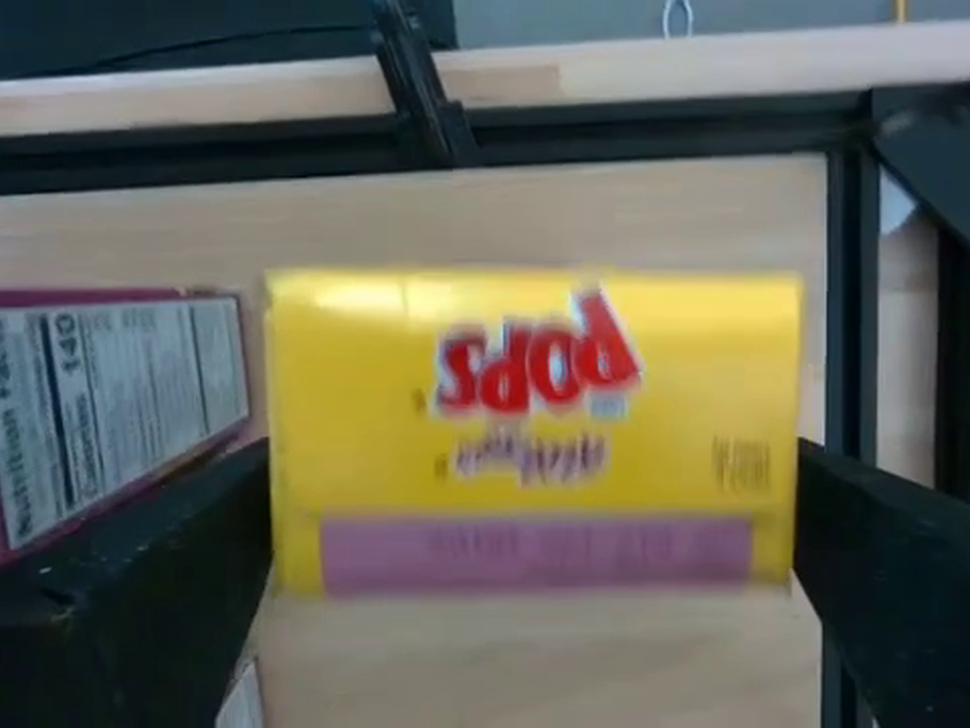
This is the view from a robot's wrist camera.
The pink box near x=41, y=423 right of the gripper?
No.
